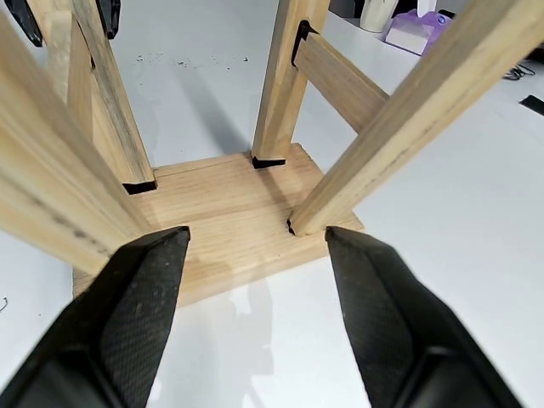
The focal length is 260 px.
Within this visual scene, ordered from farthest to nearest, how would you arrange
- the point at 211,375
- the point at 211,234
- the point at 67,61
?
the point at 211,234
the point at 211,375
the point at 67,61

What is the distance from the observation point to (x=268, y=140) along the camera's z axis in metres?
0.252

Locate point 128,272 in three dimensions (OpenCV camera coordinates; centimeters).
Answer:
(-3.4, 1.3, 6.5)

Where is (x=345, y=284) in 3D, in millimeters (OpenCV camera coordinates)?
(26, 22, 85)

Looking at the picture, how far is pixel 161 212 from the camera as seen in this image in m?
0.221

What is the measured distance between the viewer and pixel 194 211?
22.5 centimetres

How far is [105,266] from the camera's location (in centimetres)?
6.7

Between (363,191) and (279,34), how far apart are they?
13.1 centimetres

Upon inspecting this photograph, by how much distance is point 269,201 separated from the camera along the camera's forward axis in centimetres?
24.2

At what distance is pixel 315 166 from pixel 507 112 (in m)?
0.417

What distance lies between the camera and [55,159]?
0.079m

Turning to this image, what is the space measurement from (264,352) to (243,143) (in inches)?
9.51

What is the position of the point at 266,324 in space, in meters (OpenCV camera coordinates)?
(0.000, 0.078, 0.192)

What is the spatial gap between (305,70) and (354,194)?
9.7 cm

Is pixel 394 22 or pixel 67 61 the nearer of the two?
pixel 67 61

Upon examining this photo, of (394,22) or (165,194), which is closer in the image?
(165,194)

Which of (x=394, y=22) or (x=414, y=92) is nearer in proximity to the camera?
(x=414, y=92)

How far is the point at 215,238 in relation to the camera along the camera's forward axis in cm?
21.1

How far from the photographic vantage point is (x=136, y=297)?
64 millimetres

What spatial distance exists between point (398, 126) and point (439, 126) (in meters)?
0.017

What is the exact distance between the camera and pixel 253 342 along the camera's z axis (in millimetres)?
184

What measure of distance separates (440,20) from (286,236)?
2.220ft

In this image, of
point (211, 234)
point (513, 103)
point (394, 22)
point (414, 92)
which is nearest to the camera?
point (414, 92)
